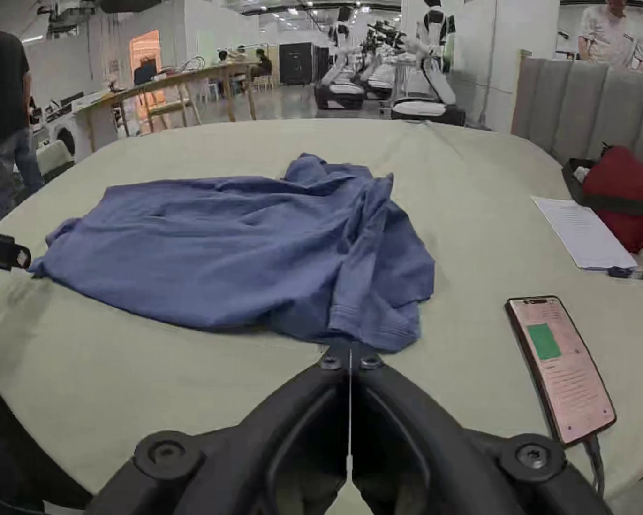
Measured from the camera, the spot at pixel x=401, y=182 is 46.2 cm away.
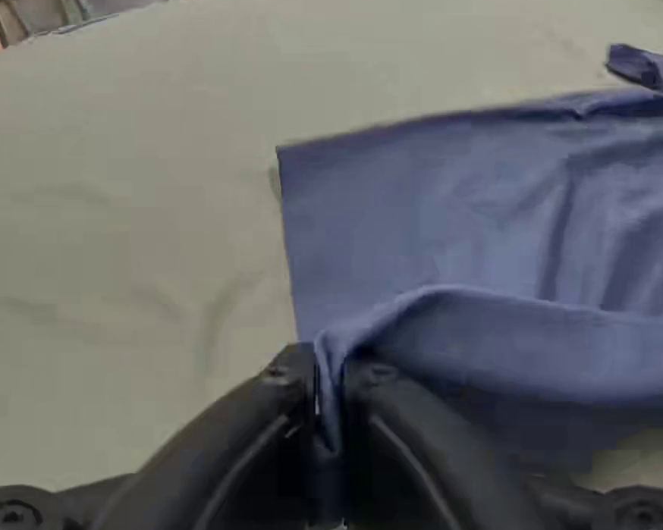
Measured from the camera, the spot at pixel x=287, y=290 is 31.3 cm away.
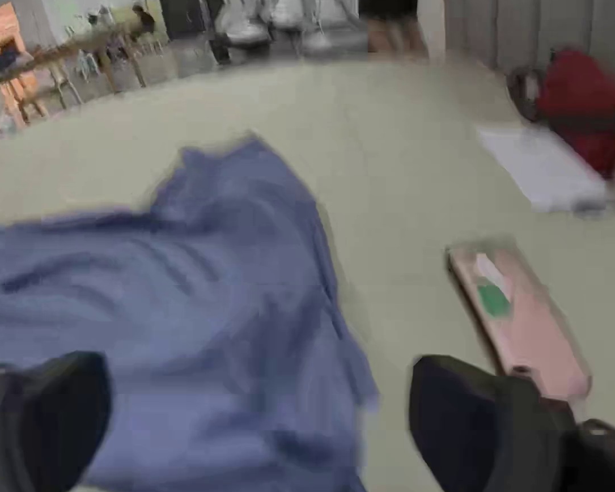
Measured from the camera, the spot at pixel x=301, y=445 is 19.3 cm away.
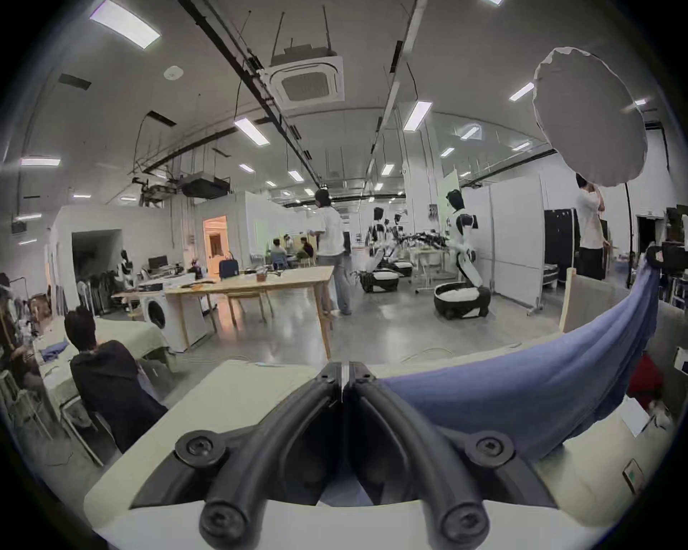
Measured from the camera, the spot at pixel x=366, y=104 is 445.7 cm away.
